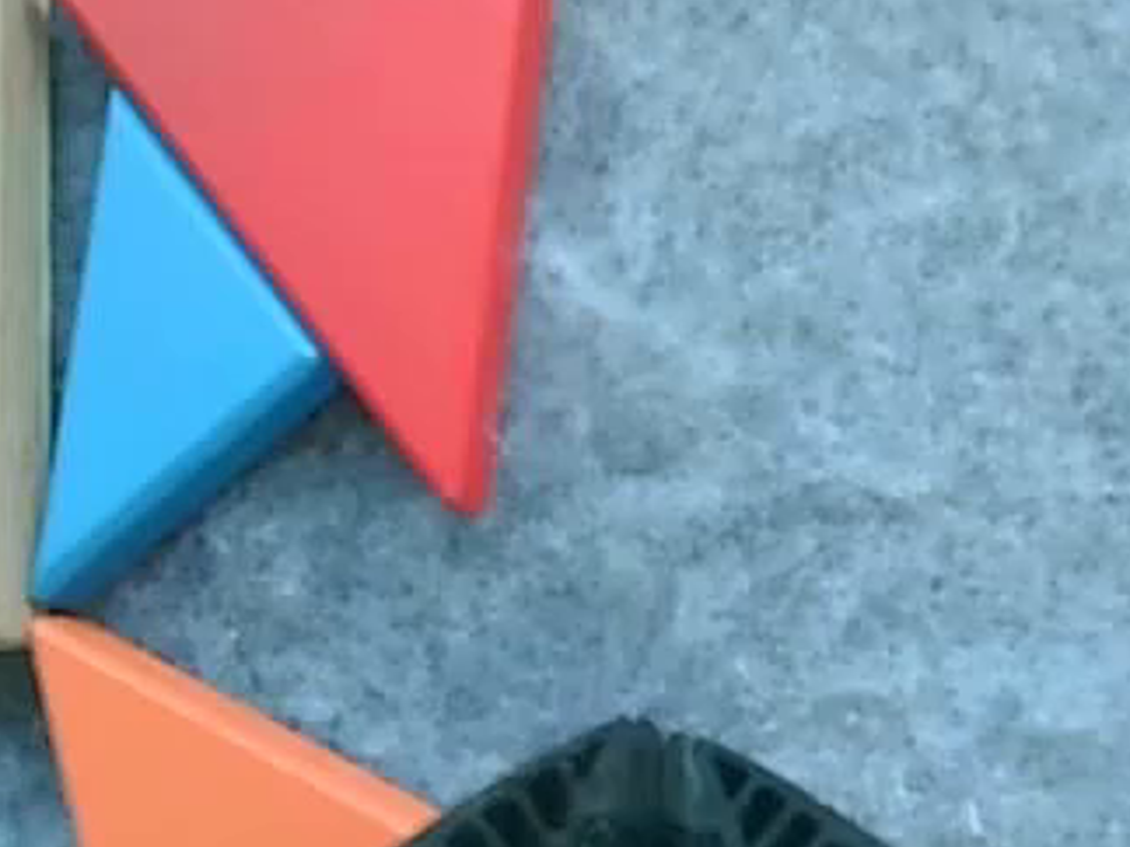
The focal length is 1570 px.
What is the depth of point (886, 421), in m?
0.139
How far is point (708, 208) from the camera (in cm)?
14.4
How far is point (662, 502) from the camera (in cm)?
14.1
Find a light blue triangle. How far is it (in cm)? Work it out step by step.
Location: (197, 365)
Endpoints: (70, 347), (332, 389)
Size in the image = sqrt((332 - 70)^2 + (389 - 347)^2) = 265 px
Actual size: about 2.4 cm
Distance from the camera = focal length * actual size / size in the image = 1570 * 2.4 / 265 = 14.2 cm
